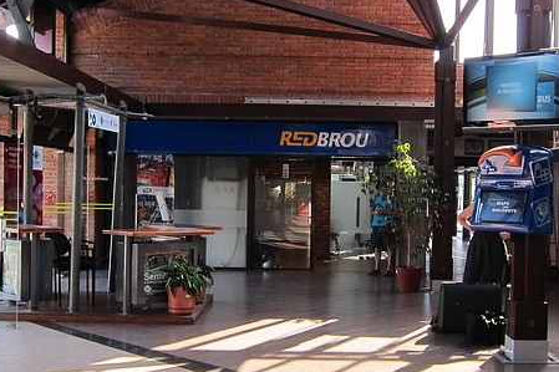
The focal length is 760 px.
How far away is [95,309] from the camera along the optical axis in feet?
29.9

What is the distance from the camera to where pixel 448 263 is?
37.3 ft

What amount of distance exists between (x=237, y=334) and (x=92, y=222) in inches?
275

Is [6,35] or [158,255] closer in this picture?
[6,35]

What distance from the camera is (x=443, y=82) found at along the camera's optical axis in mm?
11306

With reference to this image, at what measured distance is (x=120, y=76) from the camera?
14028 mm

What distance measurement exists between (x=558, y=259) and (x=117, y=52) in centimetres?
890

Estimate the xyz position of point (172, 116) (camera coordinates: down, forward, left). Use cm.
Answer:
(-124, 1381, 191)

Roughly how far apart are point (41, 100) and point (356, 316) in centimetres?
462

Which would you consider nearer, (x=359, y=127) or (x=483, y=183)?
(x=483, y=183)

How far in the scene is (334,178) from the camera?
48.4 ft

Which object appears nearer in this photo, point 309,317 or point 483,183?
point 483,183

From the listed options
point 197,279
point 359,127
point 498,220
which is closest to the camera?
point 498,220

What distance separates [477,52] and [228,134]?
5.04 meters

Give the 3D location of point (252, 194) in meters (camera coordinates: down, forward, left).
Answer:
(0.17, 14.39, 0.51)

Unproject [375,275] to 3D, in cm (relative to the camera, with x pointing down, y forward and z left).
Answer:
(161, 1352, -172)

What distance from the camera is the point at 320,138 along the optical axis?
13863 mm

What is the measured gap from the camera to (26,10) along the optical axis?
29.9ft

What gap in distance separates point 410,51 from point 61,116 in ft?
20.3

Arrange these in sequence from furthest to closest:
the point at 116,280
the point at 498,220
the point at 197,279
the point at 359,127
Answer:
the point at 359,127
the point at 116,280
the point at 197,279
the point at 498,220

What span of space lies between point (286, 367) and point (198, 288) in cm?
260

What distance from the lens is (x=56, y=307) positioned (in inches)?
359

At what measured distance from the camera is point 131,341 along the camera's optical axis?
7425 mm
